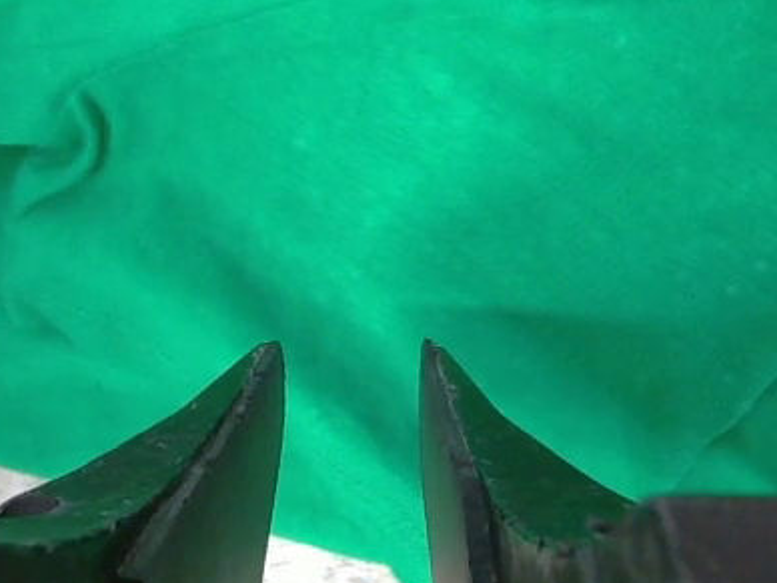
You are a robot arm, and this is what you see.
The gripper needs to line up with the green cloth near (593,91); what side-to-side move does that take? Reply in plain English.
The lateral offset of the green cloth from the gripper fingertips is 0.046 metres to the right.
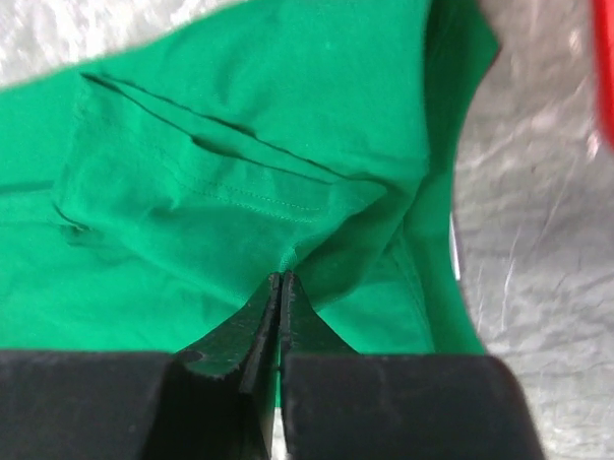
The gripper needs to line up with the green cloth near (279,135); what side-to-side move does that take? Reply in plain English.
The lateral offset of the green cloth from the gripper fingertips is 0.004 metres to the left.
